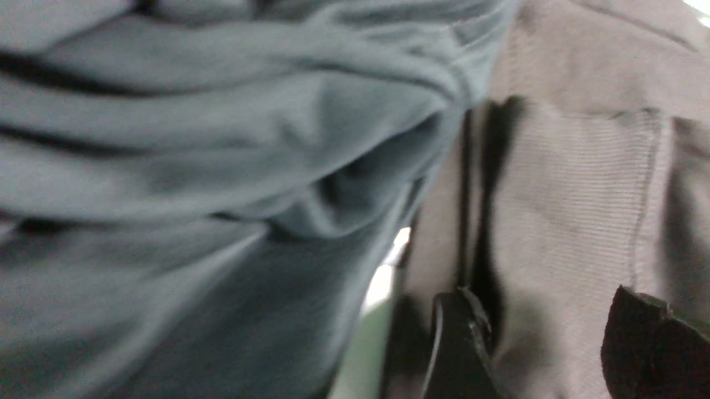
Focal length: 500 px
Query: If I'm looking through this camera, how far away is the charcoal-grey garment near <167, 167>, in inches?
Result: 3.0 in
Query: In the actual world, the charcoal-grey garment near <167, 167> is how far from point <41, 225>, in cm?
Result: 2.7 cm
